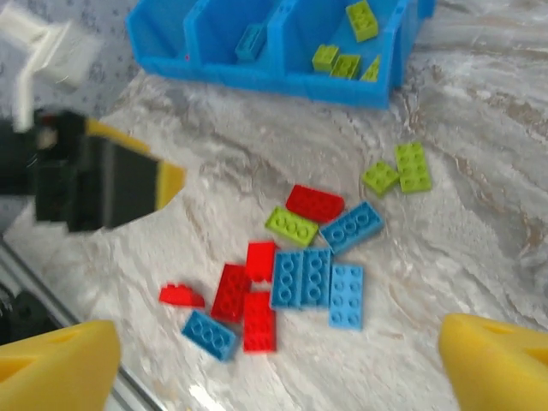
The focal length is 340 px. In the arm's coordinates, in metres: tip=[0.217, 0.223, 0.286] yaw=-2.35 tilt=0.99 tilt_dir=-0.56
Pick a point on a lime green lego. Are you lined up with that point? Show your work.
Lime green lego: at (284, 223)
Where the gripper would land if lowered vertically: (372, 374)
Offset right in the image ≈ -0.077 m
Offset up in the image ≈ 0.168 m
Image right, in the arm's axes = (cos(yaw), sin(yaw)) = (cos(-2.35), sin(-2.35)) = (-0.703, -0.711)
Image up, in the arm's axes = (-sin(yaw), cos(yaw)) = (0.711, -0.703)
Move = offset right * image right + offset up * image up = -0.077 * (-0.703, -0.711) + 0.168 * (0.711, -0.703) = (0.174, -0.063) m
New position = tip + move = (0.217, 0.223) + (0.174, -0.063) = (0.391, 0.160) m
Length of the move = sqrt(0.174^2 + (-0.063)^2) = 0.185 m
Lined up (within 0.02 m)? 0.185 >= 0.02, so no
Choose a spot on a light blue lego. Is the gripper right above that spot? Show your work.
Light blue lego: at (347, 277)
Where the gripper would land if lowered vertically: (372, 374)
Offset right in the image ≈ -0.011 m
Offset up in the image ≈ 0.091 m
Image right, in the arm's axes = (cos(yaw), sin(yaw)) = (cos(-2.35), sin(-2.35)) = (-0.703, -0.711)
Image up, in the arm's axes = (-sin(yaw), cos(yaw)) = (0.711, -0.703)
Move = offset right * image right + offset up * image up = -0.011 * (-0.703, -0.711) + 0.091 * (0.711, -0.703) = (0.072, -0.056) m
New position = tip + move = (0.217, 0.223) + (0.072, -0.056) = (0.289, 0.167) m
Length of the move = sqrt(0.072^2 + (-0.056)^2) = 0.091 m
Lined up (within 0.02 m)? 0.091 >= 0.02, so no
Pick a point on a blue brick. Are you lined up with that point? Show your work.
Blue brick: at (358, 224)
Where the gripper would land if lowered vertically: (372, 374)
Offset right in the image ≈ 0.009 m (measured in the arm's xy plane; from this camera angle, the point appears left of the landing spot)
Offset up in the image ≈ 0.147 m
Image right, in the arm's axes = (cos(yaw), sin(yaw)) = (cos(-2.35), sin(-2.35)) = (-0.703, -0.711)
Image up, in the arm's axes = (-sin(yaw), cos(yaw)) = (0.711, -0.703)
Move = offset right * image right + offset up * image up = 0.009 * (-0.703, -0.711) + 0.147 * (0.711, -0.703) = (0.098, -0.110) m
New position = tip + move = (0.217, 0.223) + (0.098, -0.110) = (0.315, 0.113) m
Length of the move = sqrt(0.098^2 + (-0.110)^2) = 0.147 m
Lined up (within 0.02 m)? 0.147 >= 0.02, so no
